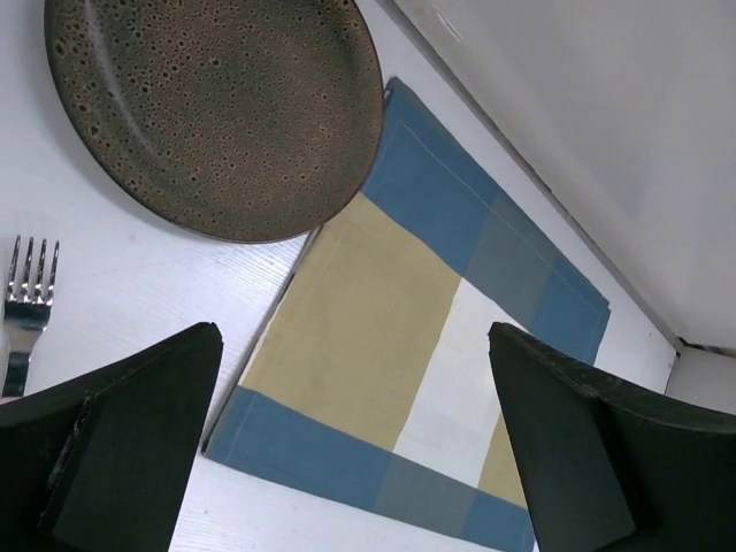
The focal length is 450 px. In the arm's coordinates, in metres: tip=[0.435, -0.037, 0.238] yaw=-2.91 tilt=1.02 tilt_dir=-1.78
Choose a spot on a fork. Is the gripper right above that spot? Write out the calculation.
Fork: at (27, 316)
Where the gripper would land: (192, 301)
Error right in the picture ≈ -0.099 m
Error up in the picture ≈ -0.006 m
Picture right, in the arm's axes = (cos(yaw), sin(yaw)) = (cos(-2.91), sin(-2.91)) = (-0.973, -0.230)
Picture up, in the arm's axes = (-sin(yaw), cos(yaw)) = (0.230, -0.973)
Move = error right · picture right + error up · picture up = -0.099 · (-0.973, -0.230) + (-0.006) · (0.230, -0.973) = (0.095, 0.029) m
Target = tip + move = (0.435, -0.037) + (0.095, 0.029) = (0.530, -0.008) m
Length of the move = √(0.095² + 0.029²) = 0.099 m
Lined up (within 0.02 m)? 0.099 ≥ 0.02, so no
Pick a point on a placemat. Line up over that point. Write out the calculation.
Placemat: at (363, 407)
Where the gripper would land: (192, 301)
Error right in the picture ≈ 0.152 m
Error up in the picture ≈ -0.105 m
Picture right, in the arm's axes = (cos(yaw), sin(yaw)) = (cos(-2.91), sin(-2.91)) = (-0.973, -0.230)
Picture up, in the arm's axes = (-sin(yaw), cos(yaw)) = (0.230, -0.973)
Move = error right · picture right + error up · picture up = 0.152 · (-0.973, -0.230) + (-0.105) · (0.230, -0.973) = (-0.172, 0.067) m
Target = tip + move = (0.435, -0.037) + (-0.172, 0.067) = (0.263, 0.030) m
Length of the move = √((-0.172)² + 0.067²) = 0.185 m
Lined up to begin with (within 0.02 m)? 0.185 ≥ 0.02, so no
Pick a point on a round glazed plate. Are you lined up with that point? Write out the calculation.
Round glazed plate: at (231, 112)
Where the gripper would land: (192, 301)
Error right in the picture ≈ 0.025 m
Error up in the picture ≈ 0.141 m
Picture right, in the arm's axes = (cos(yaw), sin(yaw)) = (cos(-2.91), sin(-2.91)) = (-0.973, -0.230)
Picture up, in the arm's axes = (-sin(yaw), cos(yaw)) = (0.230, -0.973)
Move = error right · picture right + error up · picture up = 0.025 · (-0.973, -0.230) + 0.141 · (0.230, -0.973) = (0.008, -0.143) m
Target = tip + move = (0.435, -0.037) + (0.008, -0.143) = (0.443, -0.180) m
Length of the move = √(0.008² + (-0.143)²) = 0.143 m
Lined up (within 0.02 m)? 0.143 ≥ 0.02, so no
